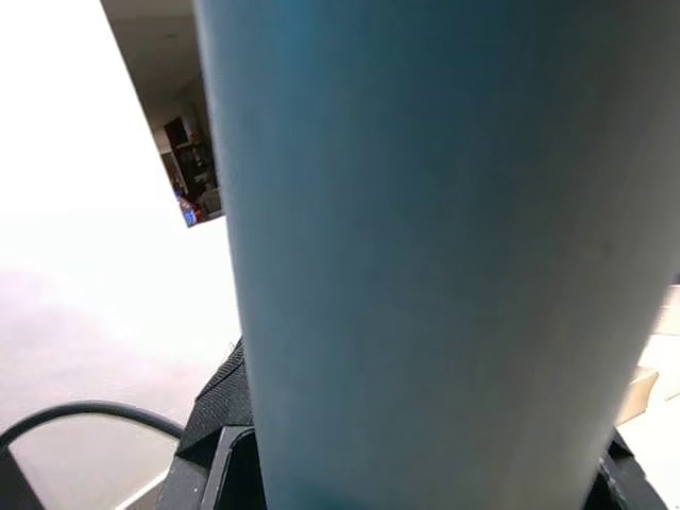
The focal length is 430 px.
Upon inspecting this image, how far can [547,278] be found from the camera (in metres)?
0.04

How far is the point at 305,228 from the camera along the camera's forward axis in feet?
0.15

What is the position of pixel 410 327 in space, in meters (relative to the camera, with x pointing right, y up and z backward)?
(0.007, -0.008, -0.046)

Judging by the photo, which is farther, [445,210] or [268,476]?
[268,476]

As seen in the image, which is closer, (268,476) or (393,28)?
(393,28)

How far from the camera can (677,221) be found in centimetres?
4.5

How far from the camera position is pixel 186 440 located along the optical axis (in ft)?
0.21

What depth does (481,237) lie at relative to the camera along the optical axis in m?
0.04

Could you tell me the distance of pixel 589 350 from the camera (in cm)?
4.9

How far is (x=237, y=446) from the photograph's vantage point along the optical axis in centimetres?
6.4

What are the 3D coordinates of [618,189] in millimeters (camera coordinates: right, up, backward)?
(27, 6, -41)

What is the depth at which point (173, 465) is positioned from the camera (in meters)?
0.06

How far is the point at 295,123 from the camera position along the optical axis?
0.04 meters

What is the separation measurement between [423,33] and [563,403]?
45 millimetres

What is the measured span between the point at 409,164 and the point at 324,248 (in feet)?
0.04

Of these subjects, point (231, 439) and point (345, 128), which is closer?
point (345, 128)

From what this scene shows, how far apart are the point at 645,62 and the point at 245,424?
0.07m

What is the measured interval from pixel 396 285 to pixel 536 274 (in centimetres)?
1.4

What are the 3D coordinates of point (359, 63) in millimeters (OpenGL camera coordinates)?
(2, 17, -38)
